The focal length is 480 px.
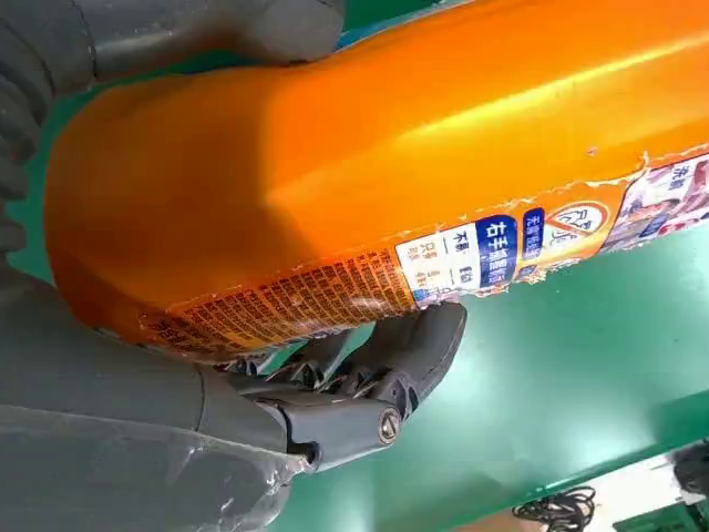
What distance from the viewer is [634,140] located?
0.092 metres

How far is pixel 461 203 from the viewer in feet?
0.315

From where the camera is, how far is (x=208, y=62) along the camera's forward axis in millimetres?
127

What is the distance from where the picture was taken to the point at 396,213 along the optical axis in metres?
0.096

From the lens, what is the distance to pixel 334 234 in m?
0.098

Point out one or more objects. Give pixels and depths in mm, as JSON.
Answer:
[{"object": "bottle", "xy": [459, 188], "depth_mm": 95}]

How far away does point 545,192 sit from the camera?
0.096 meters

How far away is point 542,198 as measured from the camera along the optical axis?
97mm
